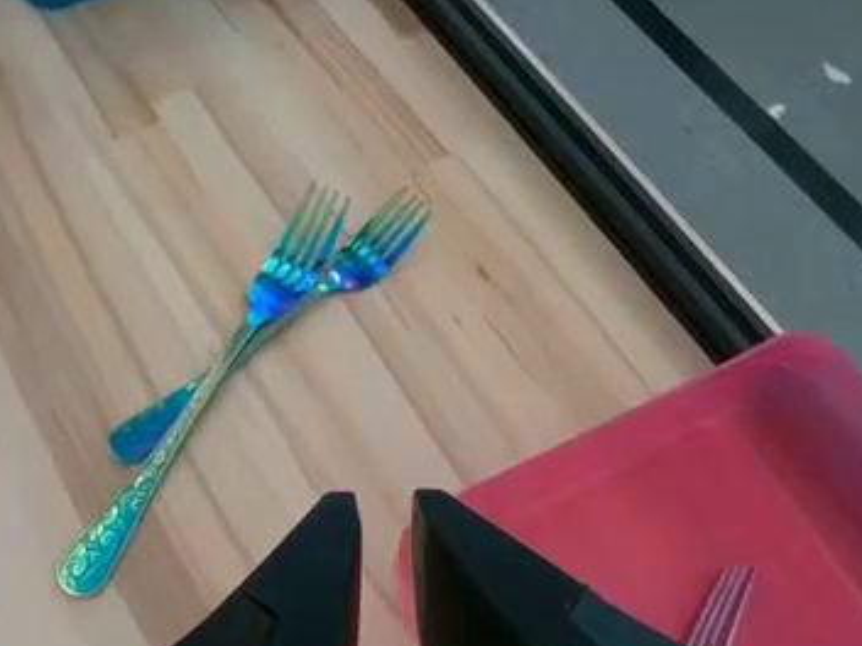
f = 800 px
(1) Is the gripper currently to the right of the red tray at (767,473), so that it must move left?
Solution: no
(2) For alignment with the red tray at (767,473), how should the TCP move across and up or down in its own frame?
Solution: 7.1 inches right / 3.9 inches down
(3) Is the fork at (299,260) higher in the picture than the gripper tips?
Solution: yes
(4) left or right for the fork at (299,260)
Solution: left
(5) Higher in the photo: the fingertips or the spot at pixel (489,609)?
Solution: the fingertips
